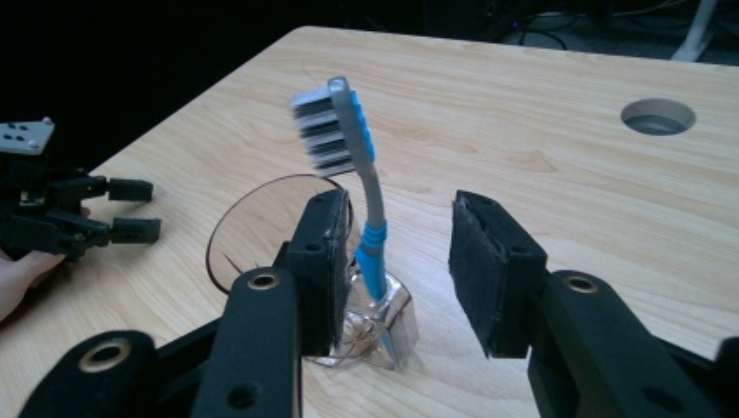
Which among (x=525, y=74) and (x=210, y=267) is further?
(x=525, y=74)

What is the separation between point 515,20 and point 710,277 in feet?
5.568

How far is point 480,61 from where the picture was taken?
0.430 m

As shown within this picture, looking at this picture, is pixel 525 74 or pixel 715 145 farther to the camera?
pixel 525 74

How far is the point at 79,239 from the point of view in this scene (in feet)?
0.999

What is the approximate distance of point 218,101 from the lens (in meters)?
0.538

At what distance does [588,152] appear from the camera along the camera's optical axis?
30.0cm

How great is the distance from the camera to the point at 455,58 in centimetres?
44.8

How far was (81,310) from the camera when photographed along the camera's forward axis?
1.082 feet

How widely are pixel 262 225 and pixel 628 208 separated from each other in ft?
0.799

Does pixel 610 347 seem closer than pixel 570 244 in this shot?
Yes

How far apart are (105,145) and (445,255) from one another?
2.667 ft

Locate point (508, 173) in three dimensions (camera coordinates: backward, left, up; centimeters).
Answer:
(-30.7, -11.3, 2.9)

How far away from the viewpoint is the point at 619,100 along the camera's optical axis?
331 millimetres

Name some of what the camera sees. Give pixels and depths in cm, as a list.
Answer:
- toothbrush (370,187): 9.7 cm
- mug (262,216): 22.0 cm

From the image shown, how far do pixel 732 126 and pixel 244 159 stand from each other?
43.4 centimetres

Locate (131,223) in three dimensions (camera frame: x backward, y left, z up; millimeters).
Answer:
(-341, 215, -14)

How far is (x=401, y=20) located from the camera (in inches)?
53.45
